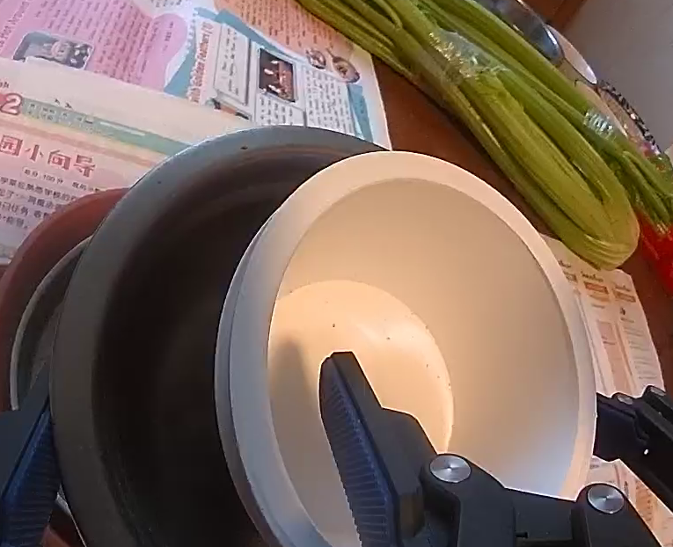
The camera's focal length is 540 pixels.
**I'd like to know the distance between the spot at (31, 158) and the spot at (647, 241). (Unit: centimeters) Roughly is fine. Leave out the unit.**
67

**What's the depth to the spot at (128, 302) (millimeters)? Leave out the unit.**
106

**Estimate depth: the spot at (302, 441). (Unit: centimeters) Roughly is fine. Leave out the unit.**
14

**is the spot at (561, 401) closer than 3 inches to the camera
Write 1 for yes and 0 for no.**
0

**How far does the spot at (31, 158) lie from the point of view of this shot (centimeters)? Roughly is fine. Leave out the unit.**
22

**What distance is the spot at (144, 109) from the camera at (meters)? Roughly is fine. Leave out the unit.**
0.28

